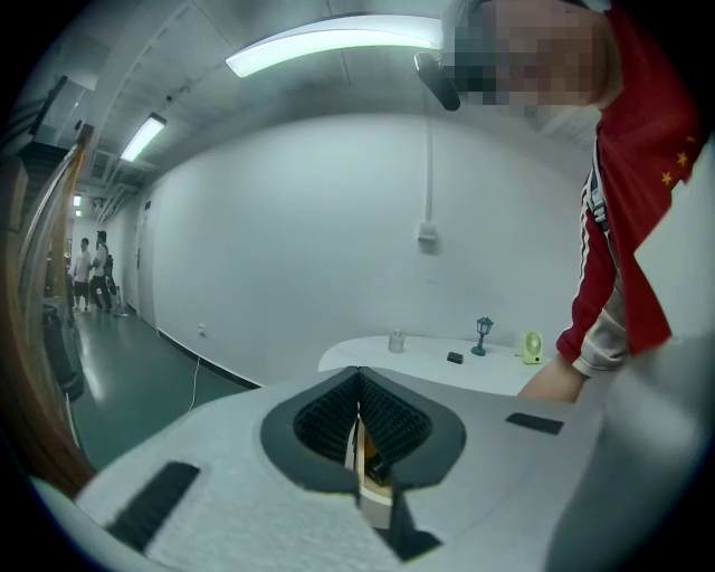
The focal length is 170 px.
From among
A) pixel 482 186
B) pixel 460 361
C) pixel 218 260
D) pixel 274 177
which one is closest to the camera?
pixel 460 361

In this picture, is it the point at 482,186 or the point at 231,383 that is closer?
the point at 482,186

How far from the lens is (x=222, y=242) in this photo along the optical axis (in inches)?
43.13

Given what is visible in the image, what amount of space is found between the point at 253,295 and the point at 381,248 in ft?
3.05

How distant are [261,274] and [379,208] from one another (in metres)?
0.87

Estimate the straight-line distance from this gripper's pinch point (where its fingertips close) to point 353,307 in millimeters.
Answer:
865

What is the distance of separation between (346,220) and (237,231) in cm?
84.4

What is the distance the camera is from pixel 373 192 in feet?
2.98

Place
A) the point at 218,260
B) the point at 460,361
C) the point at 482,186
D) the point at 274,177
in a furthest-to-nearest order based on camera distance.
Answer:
the point at 218,260 > the point at 274,177 > the point at 482,186 > the point at 460,361

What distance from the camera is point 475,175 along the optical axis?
801mm

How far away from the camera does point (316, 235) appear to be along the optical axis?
0.97m

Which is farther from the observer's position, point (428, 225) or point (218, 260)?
point (218, 260)

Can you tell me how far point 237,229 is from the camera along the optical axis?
1064 mm

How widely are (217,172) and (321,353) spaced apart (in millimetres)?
1788

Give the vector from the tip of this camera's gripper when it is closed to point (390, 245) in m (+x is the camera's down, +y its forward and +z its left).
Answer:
(-0.272, 0.805, -0.170)

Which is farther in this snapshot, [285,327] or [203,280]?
[203,280]

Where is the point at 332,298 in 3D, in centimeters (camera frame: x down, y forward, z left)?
(8.7, 98.6, 15.6)

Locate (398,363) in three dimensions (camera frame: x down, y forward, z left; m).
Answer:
(0.316, 0.622, -0.157)

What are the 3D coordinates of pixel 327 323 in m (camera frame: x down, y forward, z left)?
(0.240, 1.001, 0.187)

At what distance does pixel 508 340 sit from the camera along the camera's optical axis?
0.83 meters

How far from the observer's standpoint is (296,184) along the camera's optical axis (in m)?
0.97

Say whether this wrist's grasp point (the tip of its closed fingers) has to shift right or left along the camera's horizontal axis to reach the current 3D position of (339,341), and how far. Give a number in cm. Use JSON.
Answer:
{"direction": "left", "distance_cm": 12.8}

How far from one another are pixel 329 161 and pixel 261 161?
0.57 m

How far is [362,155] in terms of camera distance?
89.9 cm

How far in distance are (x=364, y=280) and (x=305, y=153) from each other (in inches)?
37.87

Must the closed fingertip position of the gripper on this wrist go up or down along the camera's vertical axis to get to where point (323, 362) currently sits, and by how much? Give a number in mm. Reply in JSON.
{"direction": "down", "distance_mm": 240}

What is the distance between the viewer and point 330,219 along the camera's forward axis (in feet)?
3.14
